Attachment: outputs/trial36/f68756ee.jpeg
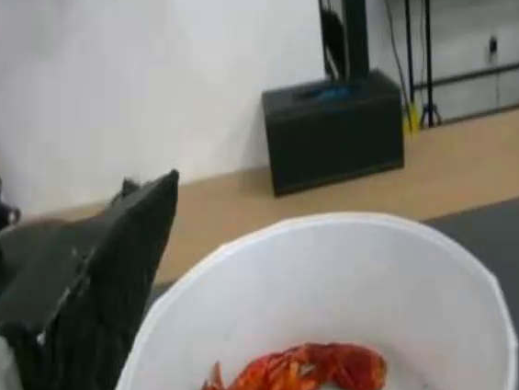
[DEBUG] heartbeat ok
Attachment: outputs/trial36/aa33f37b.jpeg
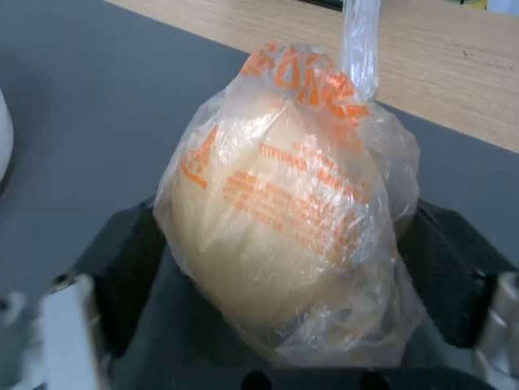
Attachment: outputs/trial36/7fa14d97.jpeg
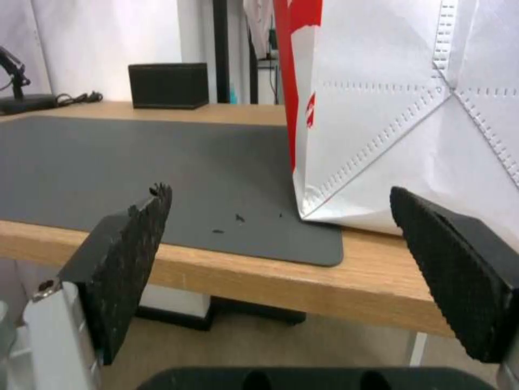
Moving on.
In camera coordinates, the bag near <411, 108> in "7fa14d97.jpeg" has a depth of 0.208 m.
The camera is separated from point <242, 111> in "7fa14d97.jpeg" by 0.739 m.
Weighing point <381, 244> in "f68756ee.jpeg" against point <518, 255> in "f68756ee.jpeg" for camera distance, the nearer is point <381, 244> in "f68756ee.jpeg".
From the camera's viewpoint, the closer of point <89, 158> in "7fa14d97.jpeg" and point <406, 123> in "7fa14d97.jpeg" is point <406, 123> in "7fa14d97.jpeg".
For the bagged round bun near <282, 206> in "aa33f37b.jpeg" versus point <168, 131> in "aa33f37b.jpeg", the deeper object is point <168, 131> in "aa33f37b.jpeg".
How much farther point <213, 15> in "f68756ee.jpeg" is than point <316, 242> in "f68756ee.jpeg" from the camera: 0.345 m.
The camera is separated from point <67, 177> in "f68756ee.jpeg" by 0.774 m.
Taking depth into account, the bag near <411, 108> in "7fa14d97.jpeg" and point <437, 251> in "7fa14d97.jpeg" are 0.144 m apart.
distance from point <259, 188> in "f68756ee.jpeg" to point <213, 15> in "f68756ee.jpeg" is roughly 0.213 m
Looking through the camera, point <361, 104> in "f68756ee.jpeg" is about 0.627 m away.
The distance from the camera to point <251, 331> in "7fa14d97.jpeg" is 1.187 m.
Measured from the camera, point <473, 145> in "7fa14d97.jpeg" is 0.198 m away.
